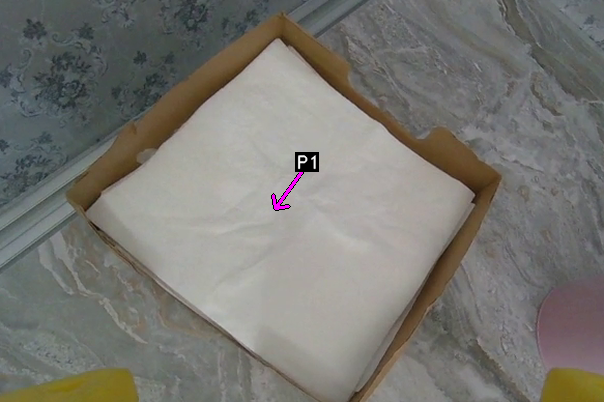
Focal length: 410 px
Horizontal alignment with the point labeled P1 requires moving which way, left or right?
Left.
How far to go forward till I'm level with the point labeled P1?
~191 mm.
